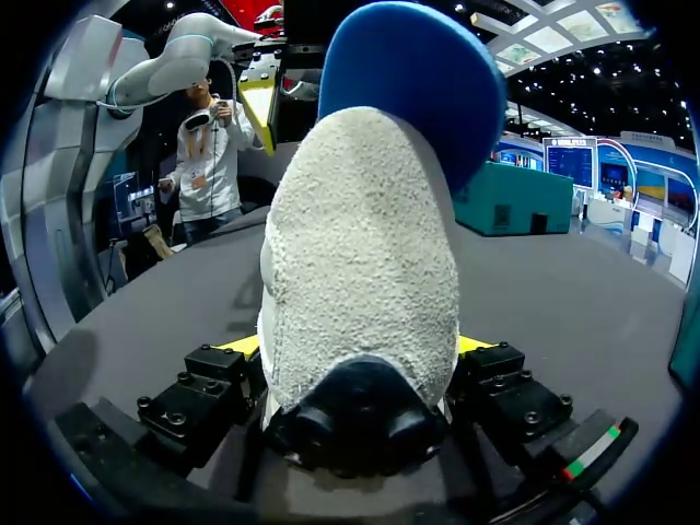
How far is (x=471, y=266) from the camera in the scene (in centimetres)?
26.8

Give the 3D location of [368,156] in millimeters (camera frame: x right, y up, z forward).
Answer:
(4, 27, 62)

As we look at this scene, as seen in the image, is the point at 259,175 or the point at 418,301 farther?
the point at 259,175

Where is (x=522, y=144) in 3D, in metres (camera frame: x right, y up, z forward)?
(4.998, 3.194, 5.065)

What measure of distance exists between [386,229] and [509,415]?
0.063 meters

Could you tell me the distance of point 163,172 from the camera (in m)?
2.158

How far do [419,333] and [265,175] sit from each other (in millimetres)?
2706

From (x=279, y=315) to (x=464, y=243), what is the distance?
0.364 meters

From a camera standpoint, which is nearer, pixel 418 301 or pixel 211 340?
pixel 418 301

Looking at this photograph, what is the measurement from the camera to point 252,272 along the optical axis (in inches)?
10.88

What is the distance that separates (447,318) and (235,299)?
216 millimetres

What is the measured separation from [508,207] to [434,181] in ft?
1.348

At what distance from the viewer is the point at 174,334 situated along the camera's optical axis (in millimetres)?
149

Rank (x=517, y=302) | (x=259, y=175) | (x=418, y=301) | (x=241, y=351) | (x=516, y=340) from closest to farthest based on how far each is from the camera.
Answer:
(x=418, y=301) < (x=241, y=351) < (x=516, y=340) < (x=517, y=302) < (x=259, y=175)

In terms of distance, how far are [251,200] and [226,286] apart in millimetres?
2509

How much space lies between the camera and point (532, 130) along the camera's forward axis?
458.6 centimetres

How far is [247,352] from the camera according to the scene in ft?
0.267

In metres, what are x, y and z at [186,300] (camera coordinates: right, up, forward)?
(-0.189, -0.054, 0.206)

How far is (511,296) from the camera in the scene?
0.191m

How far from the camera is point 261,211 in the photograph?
31.18 inches

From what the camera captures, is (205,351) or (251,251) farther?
(251,251)

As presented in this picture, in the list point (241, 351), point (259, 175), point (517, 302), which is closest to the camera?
point (241, 351)

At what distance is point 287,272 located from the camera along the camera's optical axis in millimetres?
60
